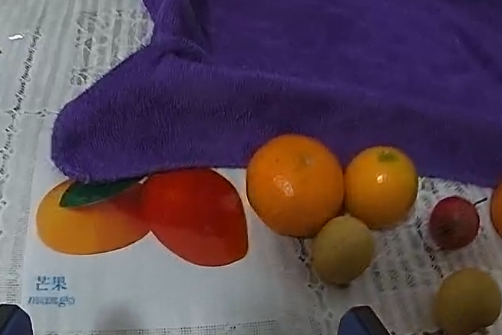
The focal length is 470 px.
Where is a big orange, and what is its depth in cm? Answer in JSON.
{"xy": [297, 185], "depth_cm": 17.3}
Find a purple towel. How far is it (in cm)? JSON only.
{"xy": [348, 43], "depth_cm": 27.5}
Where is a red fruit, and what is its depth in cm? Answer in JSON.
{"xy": [454, 217], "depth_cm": 18.0}
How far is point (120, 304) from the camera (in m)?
0.162
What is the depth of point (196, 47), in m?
0.204
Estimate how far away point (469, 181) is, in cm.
21.1
